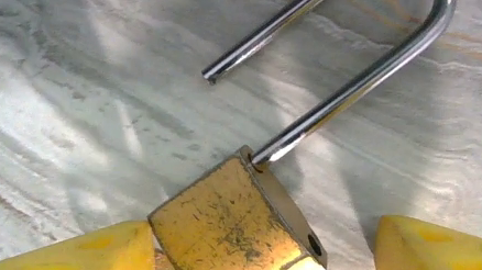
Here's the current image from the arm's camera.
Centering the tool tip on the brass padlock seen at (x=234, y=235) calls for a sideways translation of 0.7 cm left.
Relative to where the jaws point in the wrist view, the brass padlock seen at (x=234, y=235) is 0.6 cm up.
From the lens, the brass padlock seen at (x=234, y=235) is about 8.6 cm away.
